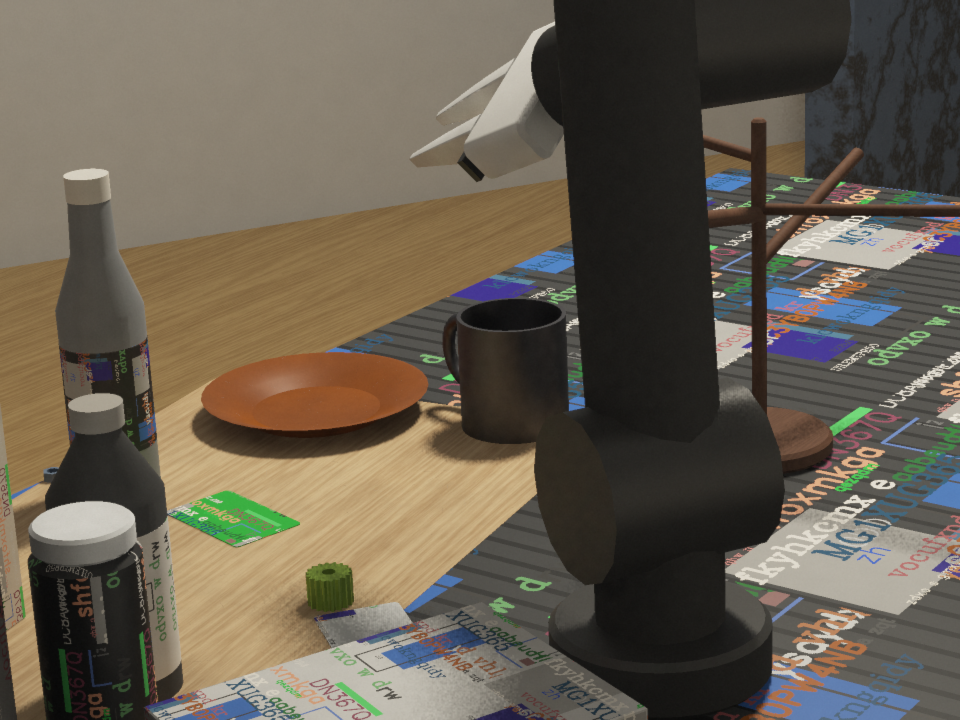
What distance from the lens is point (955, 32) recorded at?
4.42m

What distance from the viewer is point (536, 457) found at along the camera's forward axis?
1276 mm

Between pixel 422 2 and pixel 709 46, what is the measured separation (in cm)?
366.6

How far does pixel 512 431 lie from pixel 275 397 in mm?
212

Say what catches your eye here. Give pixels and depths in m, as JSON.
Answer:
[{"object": "card", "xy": [232, 518], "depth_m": 1.536}, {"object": "plate", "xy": [314, 393], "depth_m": 1.754}]

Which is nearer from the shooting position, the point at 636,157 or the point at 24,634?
the point at 636,157

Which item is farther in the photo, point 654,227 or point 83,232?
point 83,232

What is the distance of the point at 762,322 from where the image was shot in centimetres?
157.9

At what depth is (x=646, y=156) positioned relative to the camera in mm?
1181

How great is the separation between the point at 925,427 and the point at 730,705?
457 millimetres

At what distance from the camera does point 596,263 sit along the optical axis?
1.21 meters

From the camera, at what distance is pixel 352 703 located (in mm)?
1152

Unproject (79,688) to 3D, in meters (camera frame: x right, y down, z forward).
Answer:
(-0.211, 0.173, 1.195)

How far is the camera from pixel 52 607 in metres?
1.18

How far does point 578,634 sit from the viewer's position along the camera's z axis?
1.27 m

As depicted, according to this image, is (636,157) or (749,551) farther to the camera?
(749,551)

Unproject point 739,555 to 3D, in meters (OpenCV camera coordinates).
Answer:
(0.166, 0.125, 1.446)

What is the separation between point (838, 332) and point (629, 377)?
67.4 centimetres
